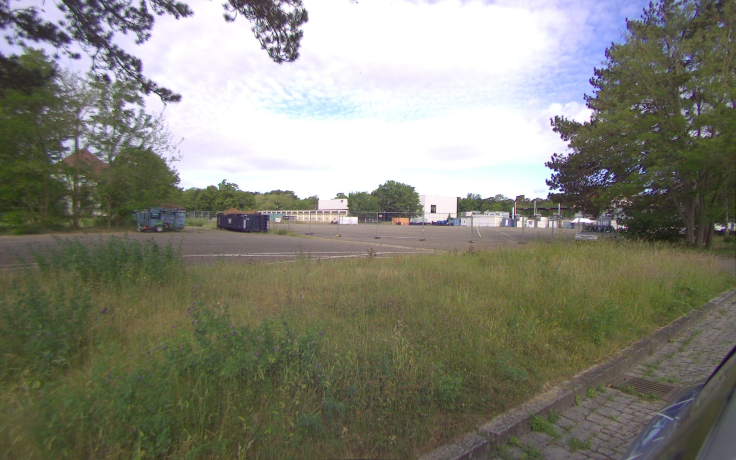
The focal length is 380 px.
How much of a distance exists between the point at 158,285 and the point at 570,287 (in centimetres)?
644

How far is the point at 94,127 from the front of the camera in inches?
925

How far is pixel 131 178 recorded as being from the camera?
2341 cm

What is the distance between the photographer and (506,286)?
697 cm

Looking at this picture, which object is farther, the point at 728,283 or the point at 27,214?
the point at 27,214

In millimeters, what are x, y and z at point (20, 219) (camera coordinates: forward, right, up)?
(20815, -18731, 335)

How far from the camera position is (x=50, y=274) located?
17.9 ft

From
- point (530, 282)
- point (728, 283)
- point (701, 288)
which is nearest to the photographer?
point (530, 282)

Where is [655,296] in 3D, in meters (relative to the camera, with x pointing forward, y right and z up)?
(6.72, 5.16, -1.20)

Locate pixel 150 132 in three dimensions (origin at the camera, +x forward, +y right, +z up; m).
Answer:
(25.10, -14.04, 5.89)

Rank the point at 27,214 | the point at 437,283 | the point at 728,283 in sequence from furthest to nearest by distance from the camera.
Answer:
1. the point at 27,214
2. the point at 728,283
3. the point at 437,283

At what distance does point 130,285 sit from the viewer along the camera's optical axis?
5.00m

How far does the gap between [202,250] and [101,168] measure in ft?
52.7

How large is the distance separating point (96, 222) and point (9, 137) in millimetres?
6065

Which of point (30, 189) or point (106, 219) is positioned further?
point (106, 219)

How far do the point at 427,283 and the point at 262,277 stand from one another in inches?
115

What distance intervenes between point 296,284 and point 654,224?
24867 millimetres

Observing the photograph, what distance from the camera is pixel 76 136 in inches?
915

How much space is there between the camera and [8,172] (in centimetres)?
2059

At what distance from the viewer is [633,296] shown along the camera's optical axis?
6568 mm

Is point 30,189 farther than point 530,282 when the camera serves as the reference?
Yes

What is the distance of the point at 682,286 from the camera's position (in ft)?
25.1

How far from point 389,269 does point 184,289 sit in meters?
4.09
